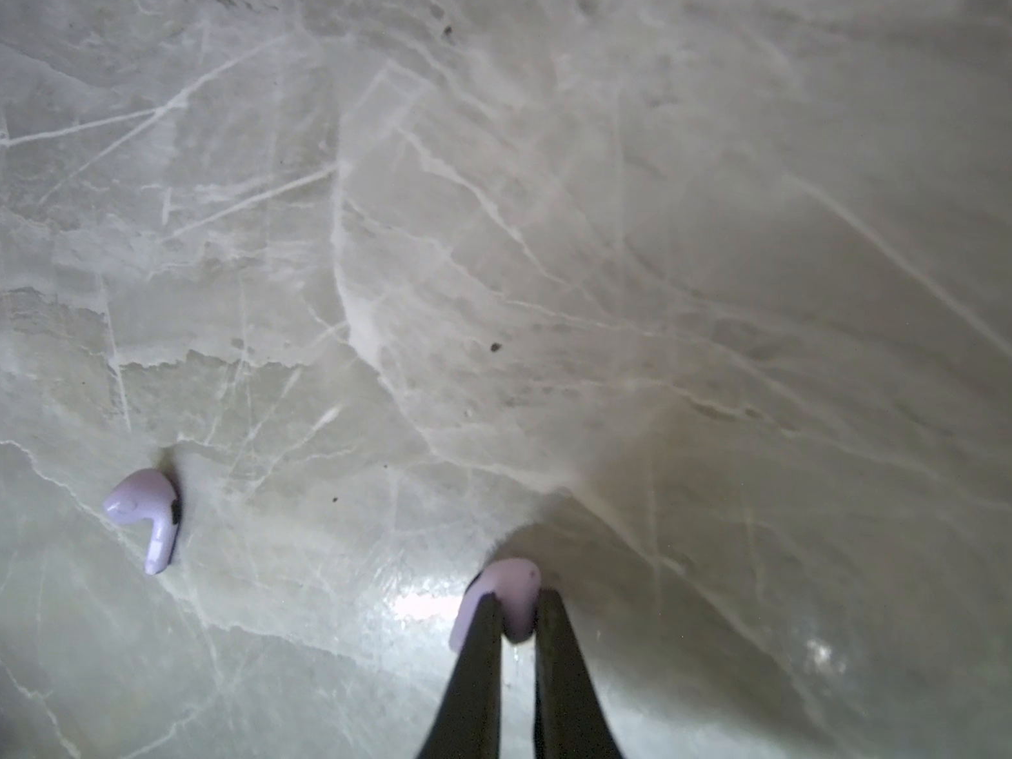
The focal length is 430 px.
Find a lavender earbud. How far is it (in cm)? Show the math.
Location: (145, 496)
Endpoints: (125, 478), (172, 549)
Size in the image = √((172 − 125)² + (549 − 478)²) = 85 px
Actual size ≈ 2.6 cm
Distance = focal length × actual size / size in the image = 430 × 2.6 / 85 = 13.2 cm
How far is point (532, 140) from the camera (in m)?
0.10
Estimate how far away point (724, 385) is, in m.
0.09
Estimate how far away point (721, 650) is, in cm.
9.5
